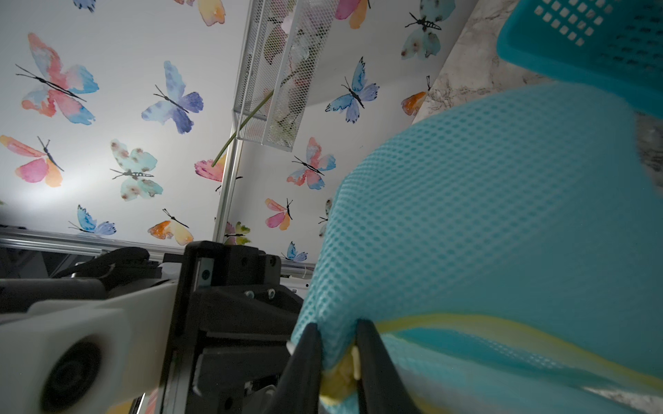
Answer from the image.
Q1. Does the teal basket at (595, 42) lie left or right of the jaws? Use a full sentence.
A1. Compared with the jaws, the teal basket at (595, 42) is off to the right.

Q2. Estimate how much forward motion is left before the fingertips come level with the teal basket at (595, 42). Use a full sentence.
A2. The forward distance from the fingertips along the tool axis to the teal basket at (595, 42) is 26.2 centimetres.

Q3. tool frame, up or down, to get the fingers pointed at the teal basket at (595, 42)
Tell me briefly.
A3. The gripper should go up.

